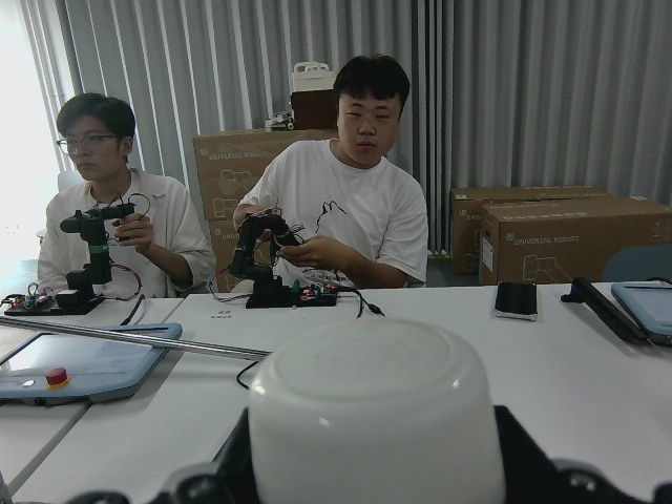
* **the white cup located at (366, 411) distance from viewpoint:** 0.3 ft
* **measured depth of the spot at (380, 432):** 0.3 ft
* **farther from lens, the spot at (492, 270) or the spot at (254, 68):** the spot at (254, 68)
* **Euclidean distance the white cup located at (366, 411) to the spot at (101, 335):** 2.9 ft
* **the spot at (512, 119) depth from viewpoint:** 10.1 ft
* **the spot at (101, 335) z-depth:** 2.8 ft
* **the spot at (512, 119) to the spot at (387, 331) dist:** 10.7 ft
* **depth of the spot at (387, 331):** 0.4 ft
